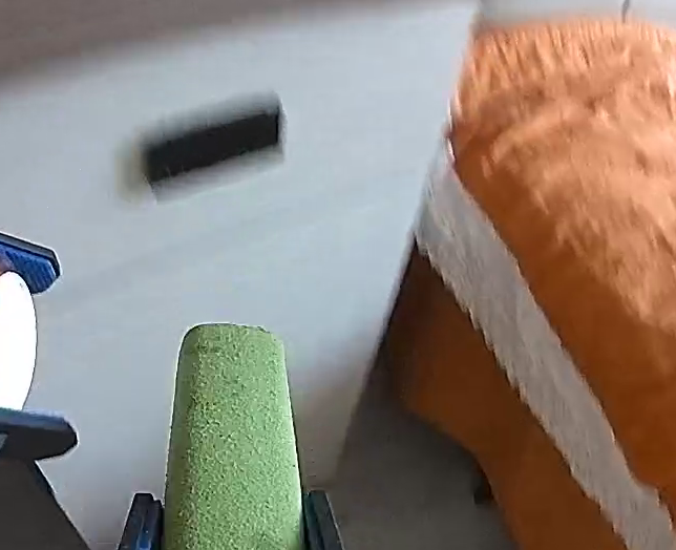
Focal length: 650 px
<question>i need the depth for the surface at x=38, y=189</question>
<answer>The surface at x=38, y=189 sits about 275 mm away.</answer>
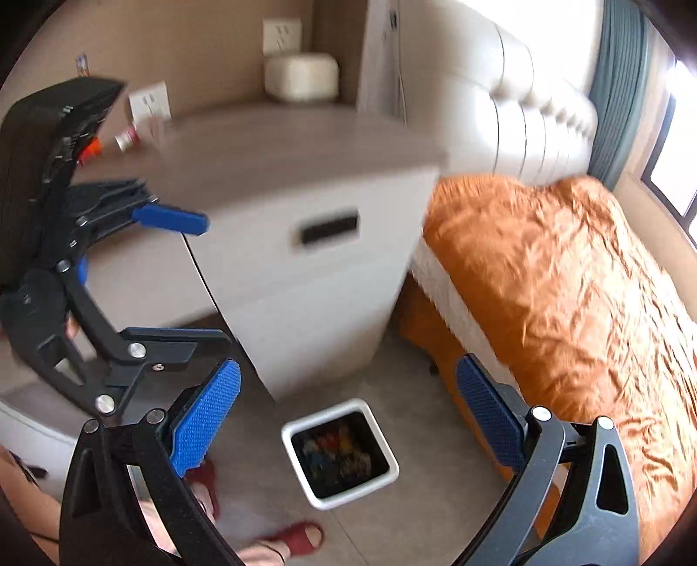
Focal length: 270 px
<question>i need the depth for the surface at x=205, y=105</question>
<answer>The surface at x=205, y=105 sits about 419 mm away.</answer>
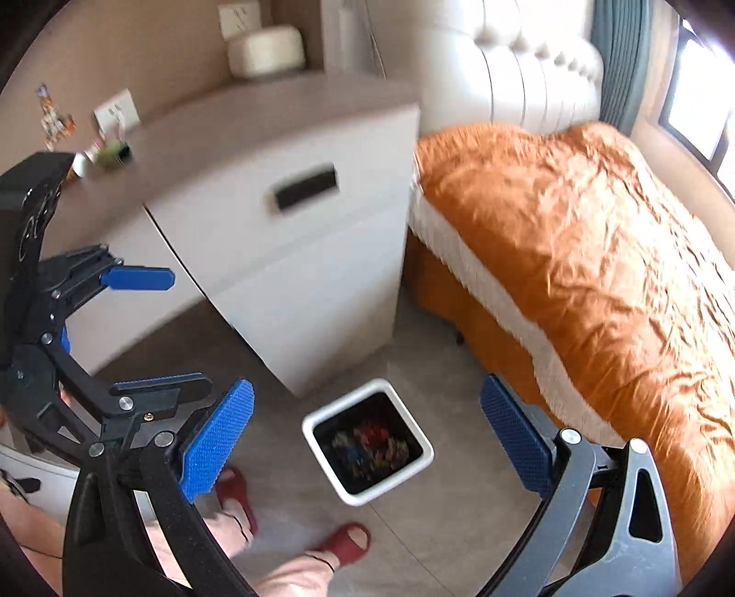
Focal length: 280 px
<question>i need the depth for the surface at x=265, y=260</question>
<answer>The surface at x=265, y=260 sits about 337 mm away.</answer>
